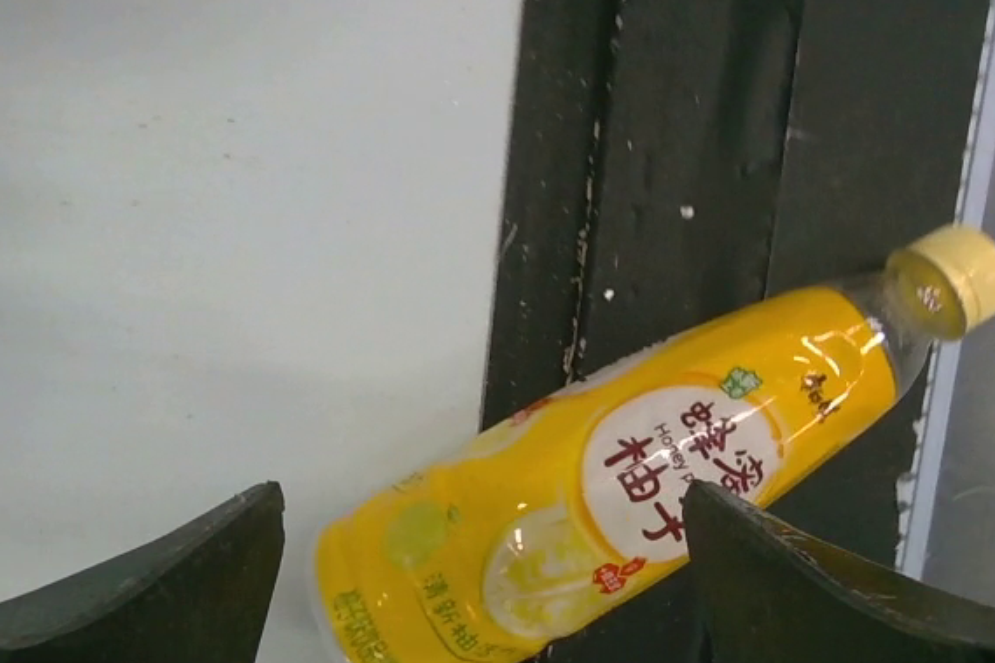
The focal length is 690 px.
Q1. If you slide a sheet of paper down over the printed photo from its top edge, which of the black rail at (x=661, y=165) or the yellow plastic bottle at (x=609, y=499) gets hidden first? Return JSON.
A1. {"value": "the black rail"}

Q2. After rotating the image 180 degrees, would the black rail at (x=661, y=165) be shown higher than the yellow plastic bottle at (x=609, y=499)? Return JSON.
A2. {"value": "no"}

